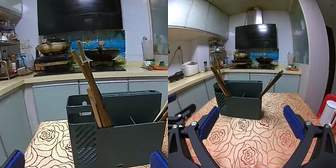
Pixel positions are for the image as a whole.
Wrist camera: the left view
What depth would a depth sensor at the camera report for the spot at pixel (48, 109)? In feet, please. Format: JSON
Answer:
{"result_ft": 4.0}
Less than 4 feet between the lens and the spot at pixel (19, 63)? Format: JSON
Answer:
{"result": false}
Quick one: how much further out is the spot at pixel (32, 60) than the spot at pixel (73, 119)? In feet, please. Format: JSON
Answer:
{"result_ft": 4.3}
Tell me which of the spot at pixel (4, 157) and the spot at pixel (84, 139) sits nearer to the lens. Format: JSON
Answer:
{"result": "spot at pixel (84, 139)"}
